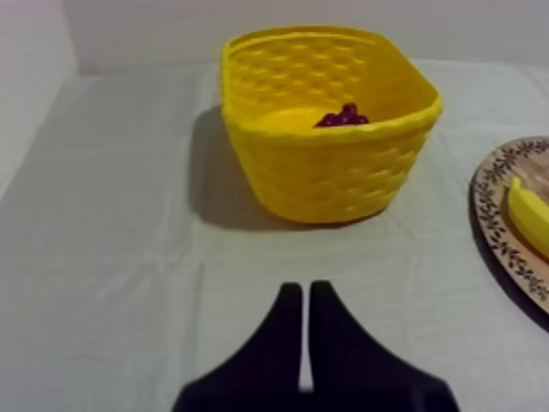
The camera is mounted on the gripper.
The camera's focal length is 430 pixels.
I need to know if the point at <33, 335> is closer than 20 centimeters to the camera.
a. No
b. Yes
a
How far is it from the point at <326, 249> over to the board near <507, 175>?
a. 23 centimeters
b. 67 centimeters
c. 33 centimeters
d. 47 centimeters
a
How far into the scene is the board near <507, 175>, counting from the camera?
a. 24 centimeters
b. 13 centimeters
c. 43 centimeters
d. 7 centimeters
c
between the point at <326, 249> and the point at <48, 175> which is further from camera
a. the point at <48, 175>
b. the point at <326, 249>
a
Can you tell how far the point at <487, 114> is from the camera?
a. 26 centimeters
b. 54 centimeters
b
